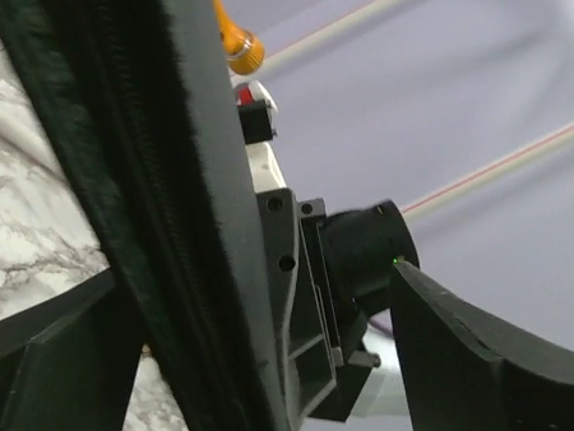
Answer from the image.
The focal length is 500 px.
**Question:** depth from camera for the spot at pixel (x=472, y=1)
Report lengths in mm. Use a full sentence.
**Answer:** The spot at pixel (x=472, y=1) has a depth from the camera of 902 mm.

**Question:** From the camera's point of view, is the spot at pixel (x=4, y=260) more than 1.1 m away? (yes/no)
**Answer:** no

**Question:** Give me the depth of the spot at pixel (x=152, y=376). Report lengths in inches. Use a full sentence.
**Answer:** The z-distance from the camera to the spot at pixel (x=152, y=376) is 26.4 in.

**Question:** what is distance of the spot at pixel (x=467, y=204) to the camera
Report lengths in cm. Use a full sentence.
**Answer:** The spot at pixel (x=467, y=204) has a depth from the camera of 83.2 cm.

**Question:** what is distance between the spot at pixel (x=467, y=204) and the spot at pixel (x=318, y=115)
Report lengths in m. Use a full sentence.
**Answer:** The segment joining the spot at pixel (x=467, y=204) and the spot at pixel (x=318, y=115) has a length of 0.310 m.

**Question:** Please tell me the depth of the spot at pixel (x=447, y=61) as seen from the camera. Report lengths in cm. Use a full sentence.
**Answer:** The spot at pixel (x=447, y=61) appears at a camera distance of 89.2 cm.

